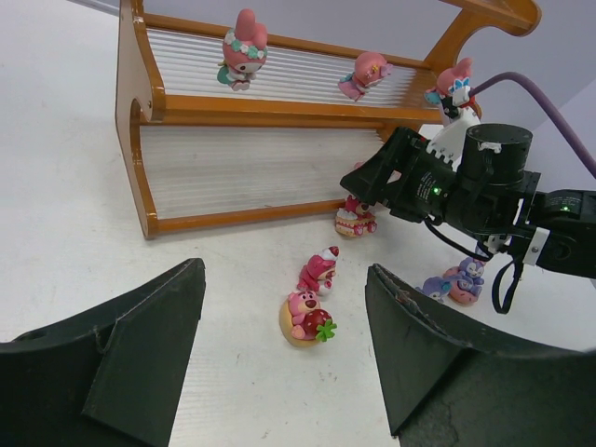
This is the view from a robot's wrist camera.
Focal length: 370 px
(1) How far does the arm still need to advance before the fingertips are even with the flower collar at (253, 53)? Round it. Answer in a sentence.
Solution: The axial distance from the jaws to the flower collar at (253, 53) is 26 cm.
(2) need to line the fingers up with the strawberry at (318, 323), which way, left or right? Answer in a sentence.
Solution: From the hand's current position, the strawberry at (318, 323) is to the right.
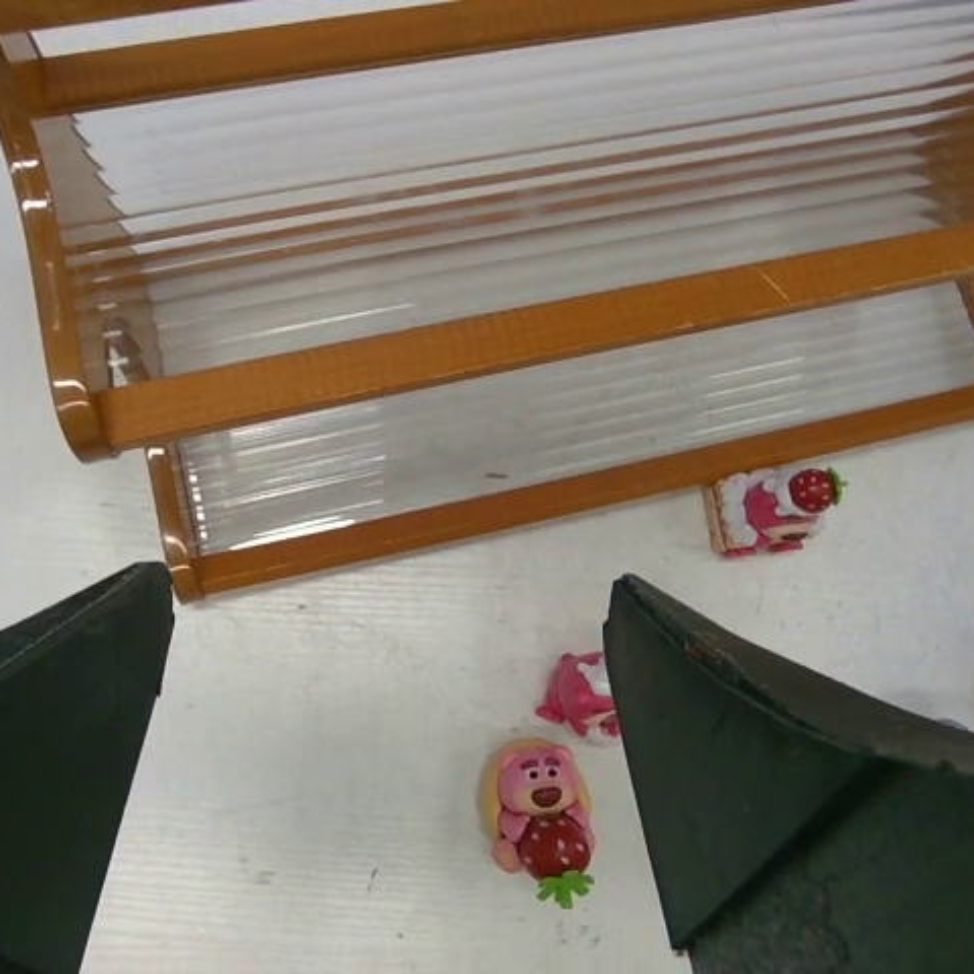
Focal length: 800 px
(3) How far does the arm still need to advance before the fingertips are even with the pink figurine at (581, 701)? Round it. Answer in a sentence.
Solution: The axial distance from the jaws to the pink figurine at (581, 701) is 8 cm.
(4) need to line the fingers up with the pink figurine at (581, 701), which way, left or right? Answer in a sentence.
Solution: From the hand's current position, the pink figurine at (581, 701) is to the right.
